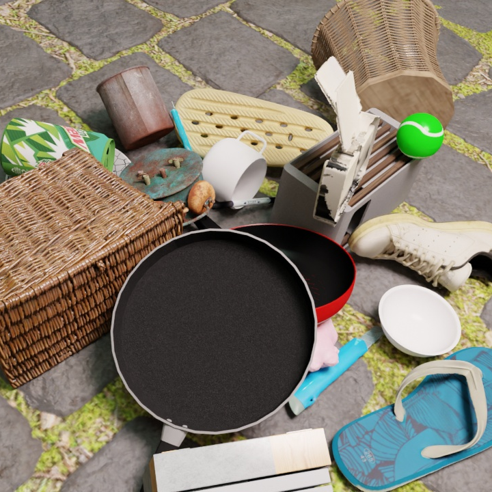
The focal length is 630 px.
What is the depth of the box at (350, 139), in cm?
78.0
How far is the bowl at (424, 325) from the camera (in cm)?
83.3
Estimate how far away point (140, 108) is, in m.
0.947
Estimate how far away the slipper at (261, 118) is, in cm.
101.6
